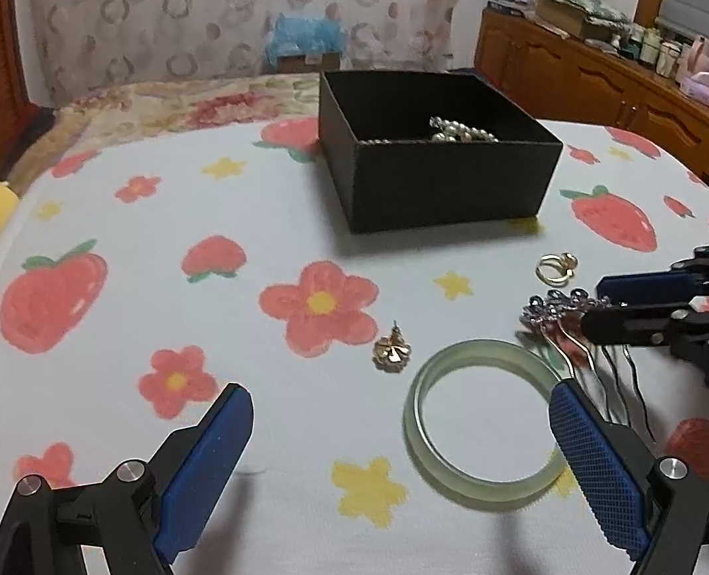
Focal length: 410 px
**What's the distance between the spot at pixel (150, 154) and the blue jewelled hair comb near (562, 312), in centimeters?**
~31.7 cm.

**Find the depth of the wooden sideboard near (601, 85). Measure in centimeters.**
~124.1 cm.

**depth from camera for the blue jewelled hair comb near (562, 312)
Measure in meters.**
~0.182 m.

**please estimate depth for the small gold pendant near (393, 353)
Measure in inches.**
~6.8 in.

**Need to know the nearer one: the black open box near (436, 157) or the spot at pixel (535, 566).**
The spot at pixel (535, 566).

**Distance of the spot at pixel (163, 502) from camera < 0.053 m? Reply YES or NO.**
NO.

